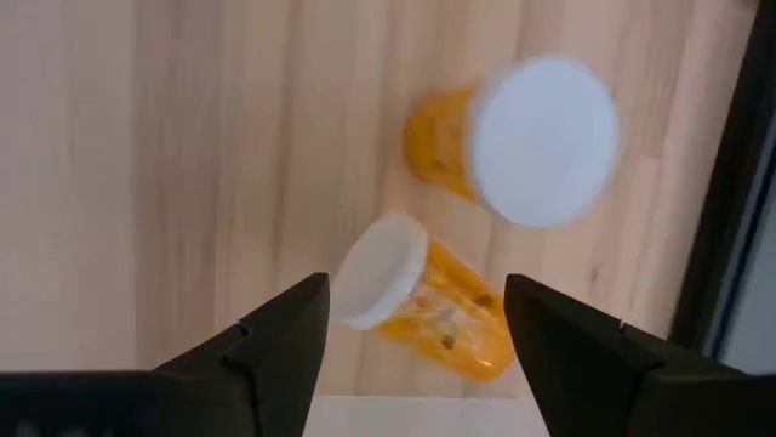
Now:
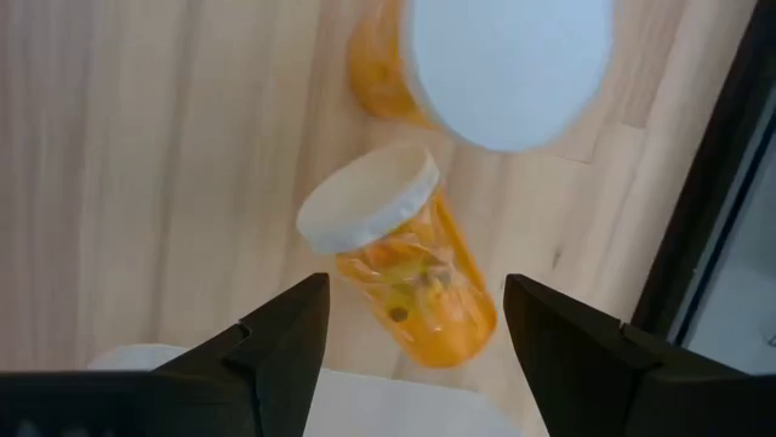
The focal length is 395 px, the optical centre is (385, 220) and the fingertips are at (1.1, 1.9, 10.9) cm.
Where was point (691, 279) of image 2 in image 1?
[721, 290]
